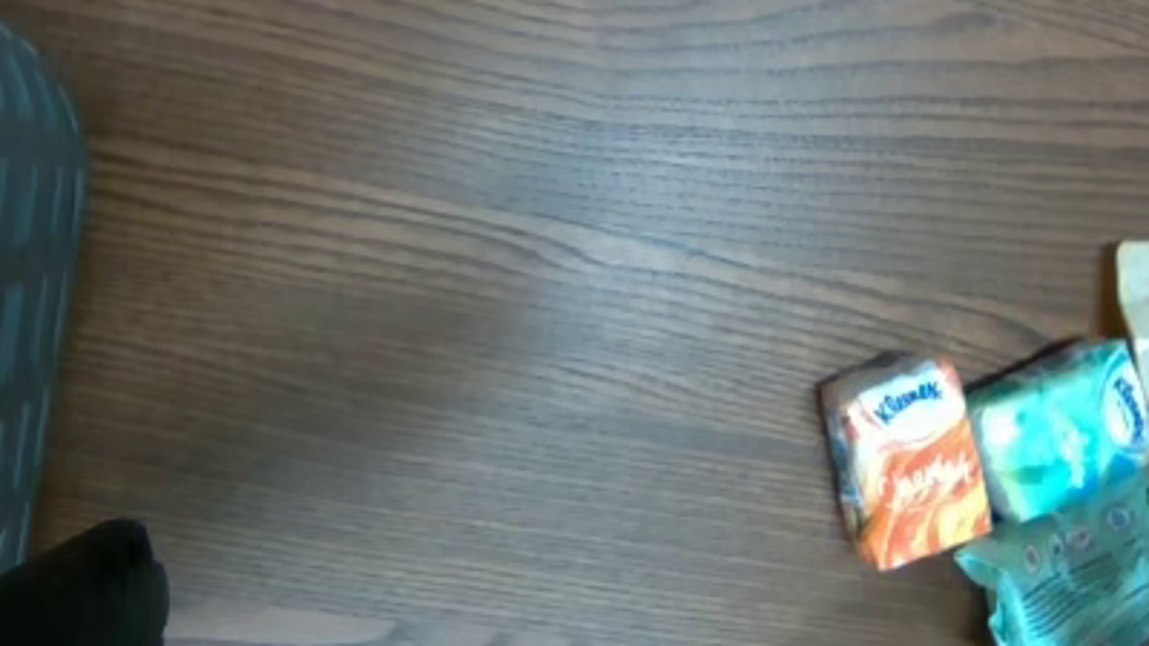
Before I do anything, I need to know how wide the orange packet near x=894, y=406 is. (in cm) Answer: 5.5 cm.
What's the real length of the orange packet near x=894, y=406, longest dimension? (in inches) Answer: 3.1 in.
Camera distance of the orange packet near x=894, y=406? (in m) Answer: 0.362 m.
